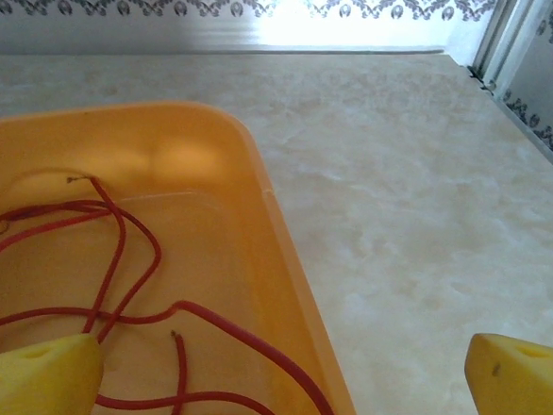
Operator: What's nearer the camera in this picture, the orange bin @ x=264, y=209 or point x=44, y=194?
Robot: The orange bin @ x=264, y=209 is nearer the lens.
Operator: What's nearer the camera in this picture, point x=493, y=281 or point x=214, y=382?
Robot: Point x=214, y=382 is nearer the lens.
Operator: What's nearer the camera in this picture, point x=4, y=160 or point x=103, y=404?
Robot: Point x=103, y=404 is nearer the lens.
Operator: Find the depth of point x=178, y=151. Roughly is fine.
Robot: I'd say 9 inches.
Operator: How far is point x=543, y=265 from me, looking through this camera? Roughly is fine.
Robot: Close to 9 inches.
